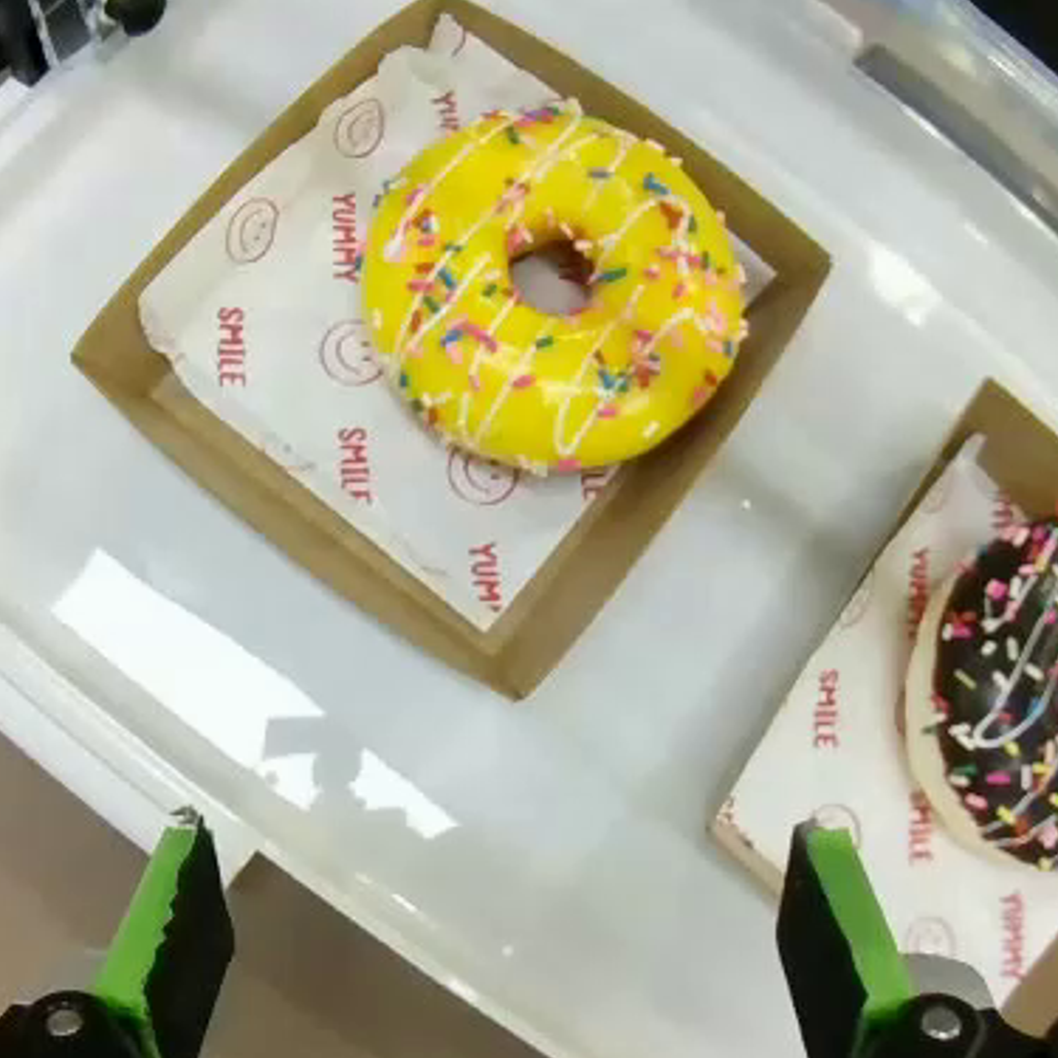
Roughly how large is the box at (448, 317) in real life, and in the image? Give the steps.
Actual size: about 13.4 cm
Opposite edges: (237, 159), (681, 492)
Size in the image = sqrt((681 - 237)^2 + (492 - 159)^2) = 555 px
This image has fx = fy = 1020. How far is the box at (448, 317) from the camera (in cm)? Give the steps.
Depth = focal length * actual size / size in the image = 1020 * 13.4 / 555 = 24.6 cm
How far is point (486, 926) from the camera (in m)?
0.234
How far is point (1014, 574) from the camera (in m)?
0.229
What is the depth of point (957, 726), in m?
0.223
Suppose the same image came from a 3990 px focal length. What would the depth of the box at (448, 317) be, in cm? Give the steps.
Depth = focal length * actual size / size in the image = 3990 * 13.4 / 555 = 96.3 cm
